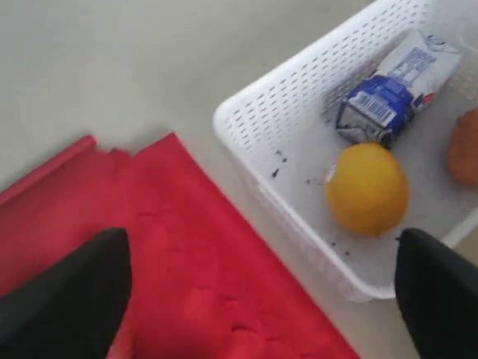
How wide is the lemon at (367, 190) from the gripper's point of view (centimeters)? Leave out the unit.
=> 5.6
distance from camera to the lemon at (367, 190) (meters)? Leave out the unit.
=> 0.260
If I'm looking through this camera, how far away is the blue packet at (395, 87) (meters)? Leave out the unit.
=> 0.293
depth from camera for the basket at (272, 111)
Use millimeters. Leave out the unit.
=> 286
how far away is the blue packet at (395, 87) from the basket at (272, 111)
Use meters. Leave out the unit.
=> 0.091
